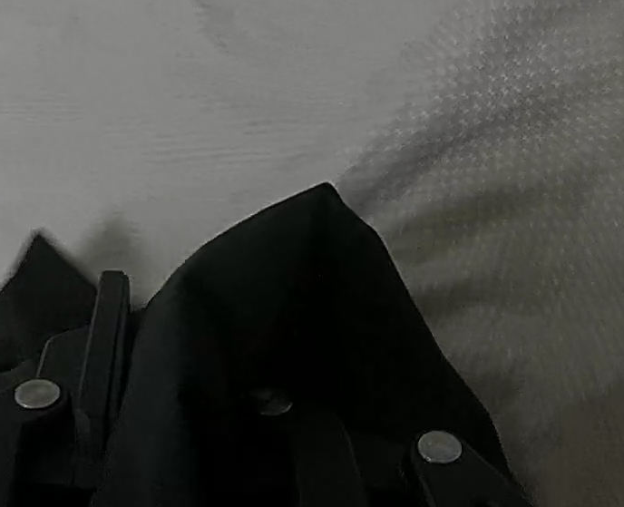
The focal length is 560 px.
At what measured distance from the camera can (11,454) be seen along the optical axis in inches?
2.50

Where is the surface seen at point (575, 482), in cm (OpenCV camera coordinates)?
(12.0, 10.2, 21.0)

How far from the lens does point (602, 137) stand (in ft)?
0.665

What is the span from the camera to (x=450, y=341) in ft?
0.786

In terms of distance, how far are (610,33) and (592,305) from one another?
4.24 inches

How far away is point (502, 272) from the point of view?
8.97 inches

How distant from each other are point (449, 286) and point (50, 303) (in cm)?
19.4

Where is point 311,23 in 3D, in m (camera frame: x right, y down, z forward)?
(0.004, -0.120, 0.278)

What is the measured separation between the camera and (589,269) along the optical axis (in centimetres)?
20.9

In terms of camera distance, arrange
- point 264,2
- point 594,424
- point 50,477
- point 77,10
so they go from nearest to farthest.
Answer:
1. point 50,477
2. point 594,424
3. point 264,2
4. point 77,10

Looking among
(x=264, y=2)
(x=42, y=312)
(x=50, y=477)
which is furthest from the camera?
(x=264, y=2)

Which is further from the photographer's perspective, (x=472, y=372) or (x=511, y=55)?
(x=472, y=372)

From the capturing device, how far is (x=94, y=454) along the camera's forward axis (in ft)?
0.237

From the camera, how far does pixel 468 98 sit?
22.2 centimetres

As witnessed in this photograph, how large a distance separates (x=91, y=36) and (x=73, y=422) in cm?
38.4

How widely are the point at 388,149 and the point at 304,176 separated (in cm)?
5.5

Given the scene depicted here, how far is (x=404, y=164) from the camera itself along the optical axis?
0.239 m

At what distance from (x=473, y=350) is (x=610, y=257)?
70 millimetres

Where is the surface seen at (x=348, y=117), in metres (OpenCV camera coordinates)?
(0.019, -0.064, 0.263)

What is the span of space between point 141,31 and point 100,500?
35.2cm

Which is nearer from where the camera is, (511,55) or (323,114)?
(511,55)

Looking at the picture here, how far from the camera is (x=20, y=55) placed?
433mm

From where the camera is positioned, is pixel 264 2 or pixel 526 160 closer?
pixel 526 160
